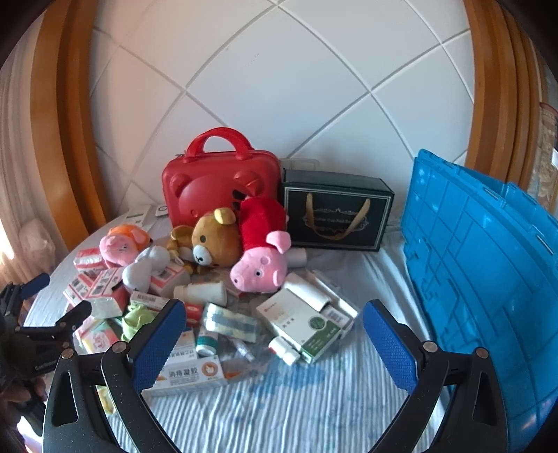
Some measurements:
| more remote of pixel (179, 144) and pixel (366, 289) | pixel (179, 144) |
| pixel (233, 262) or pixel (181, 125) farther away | pixel (181, 125) |
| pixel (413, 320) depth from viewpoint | 34.7 centimetres |
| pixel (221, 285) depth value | 39.5 centimetres |
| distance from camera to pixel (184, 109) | 57.8 centimetres |
